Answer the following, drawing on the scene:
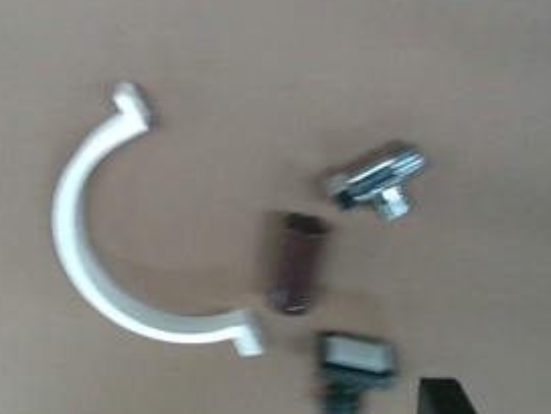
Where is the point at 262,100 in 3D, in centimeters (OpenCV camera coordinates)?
(-0.9, -6.8, 49.5)

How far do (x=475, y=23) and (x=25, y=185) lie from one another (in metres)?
0.309

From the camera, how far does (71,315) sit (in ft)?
1.841

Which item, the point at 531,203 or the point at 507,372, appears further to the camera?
the point at 507,372

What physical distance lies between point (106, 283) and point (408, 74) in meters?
0.246

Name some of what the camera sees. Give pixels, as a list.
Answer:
- half ring (73, 234)

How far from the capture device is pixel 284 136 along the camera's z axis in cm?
50.4

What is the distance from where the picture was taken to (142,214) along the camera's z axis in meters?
0.528

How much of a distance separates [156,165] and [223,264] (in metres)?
0.083

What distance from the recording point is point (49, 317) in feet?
1.845

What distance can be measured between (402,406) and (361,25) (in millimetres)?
276

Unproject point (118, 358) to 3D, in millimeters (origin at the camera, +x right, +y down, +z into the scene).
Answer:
(-113, 107, 574)

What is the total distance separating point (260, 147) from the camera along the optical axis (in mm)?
507

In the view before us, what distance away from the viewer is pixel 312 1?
469mm

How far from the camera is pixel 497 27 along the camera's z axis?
47.3 cm

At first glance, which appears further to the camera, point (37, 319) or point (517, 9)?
point (37, 319)

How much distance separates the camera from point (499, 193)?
51.5 centimetres

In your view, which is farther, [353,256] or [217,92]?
[353,256]
